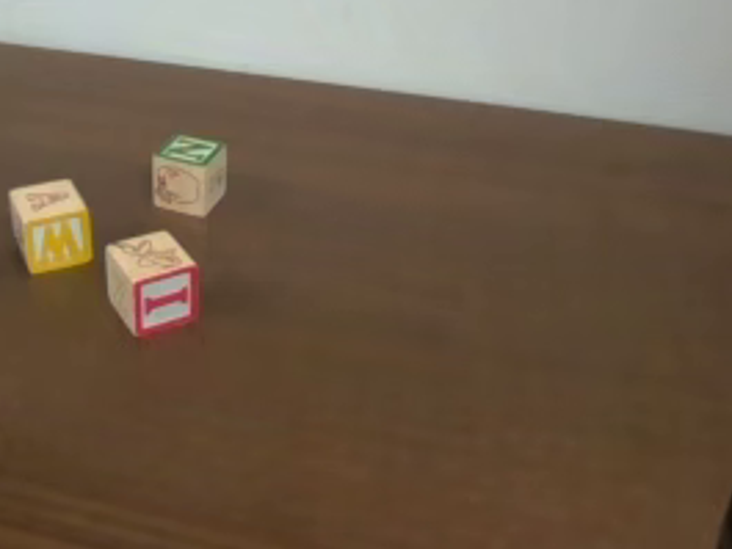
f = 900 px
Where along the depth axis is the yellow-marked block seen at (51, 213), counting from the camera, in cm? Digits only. 40.9
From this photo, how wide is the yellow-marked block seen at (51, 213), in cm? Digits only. 3.3
